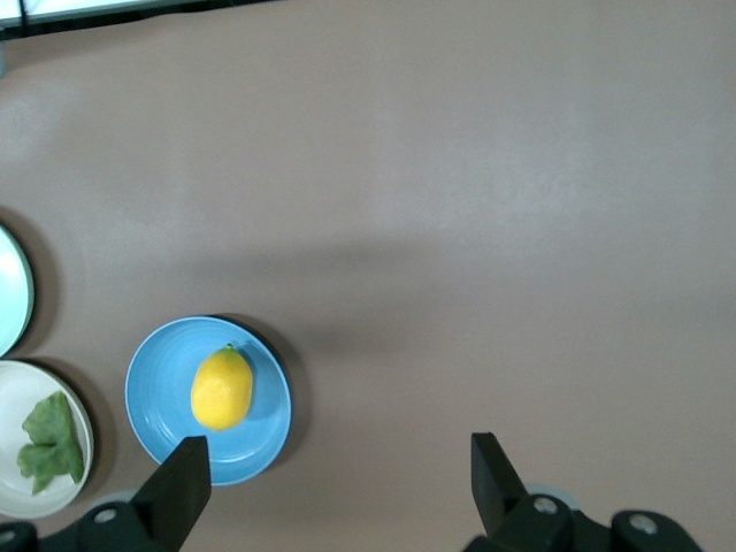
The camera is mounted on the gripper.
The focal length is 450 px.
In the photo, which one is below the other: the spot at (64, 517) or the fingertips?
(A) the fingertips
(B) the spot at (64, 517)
(B)

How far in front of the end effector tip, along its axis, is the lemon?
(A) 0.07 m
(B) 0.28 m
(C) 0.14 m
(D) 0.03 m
(B)

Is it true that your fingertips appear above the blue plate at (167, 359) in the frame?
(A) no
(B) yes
(A)

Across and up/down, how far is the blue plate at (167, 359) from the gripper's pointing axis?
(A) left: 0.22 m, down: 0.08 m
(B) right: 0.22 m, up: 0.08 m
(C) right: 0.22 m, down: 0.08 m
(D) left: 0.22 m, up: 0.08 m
(A)

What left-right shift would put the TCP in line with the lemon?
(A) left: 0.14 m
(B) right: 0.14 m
(A)

